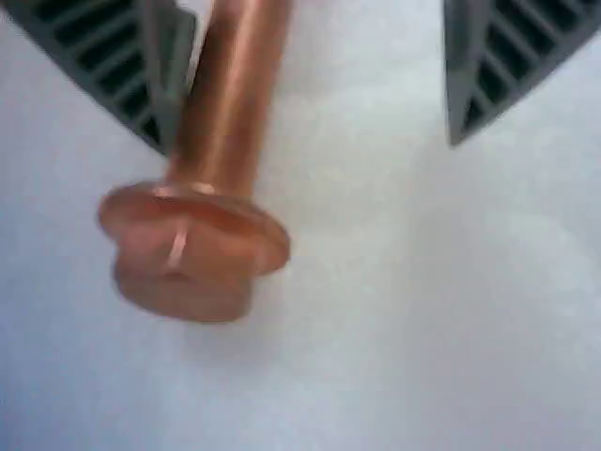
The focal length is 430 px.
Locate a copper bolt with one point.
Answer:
(210, 179)

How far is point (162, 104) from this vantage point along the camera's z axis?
0.292ft

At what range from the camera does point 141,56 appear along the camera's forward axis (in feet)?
0.267

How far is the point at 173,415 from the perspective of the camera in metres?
0.145

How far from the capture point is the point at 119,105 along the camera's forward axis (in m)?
0.082
